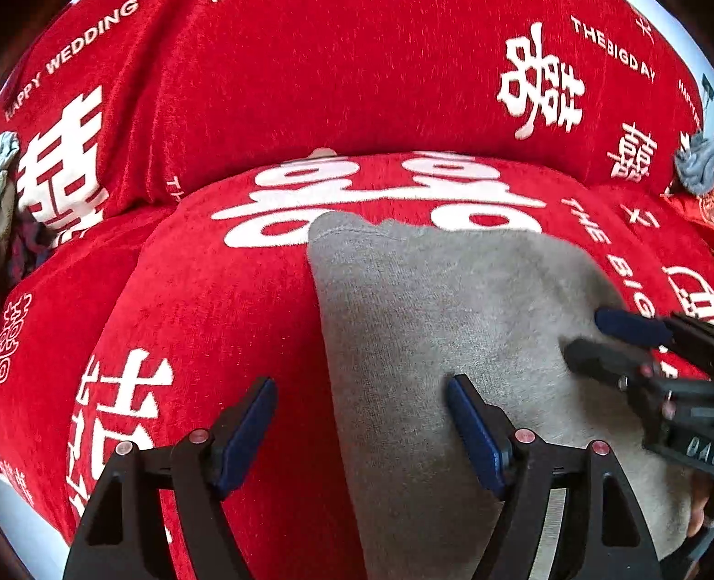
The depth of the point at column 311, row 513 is 4.3 in.
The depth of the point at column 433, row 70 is 10.8 in.
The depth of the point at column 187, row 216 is 12.3 in.
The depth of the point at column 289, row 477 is 4.8 in.
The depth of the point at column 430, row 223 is 9.8 in.
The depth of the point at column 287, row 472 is 4.8 in.
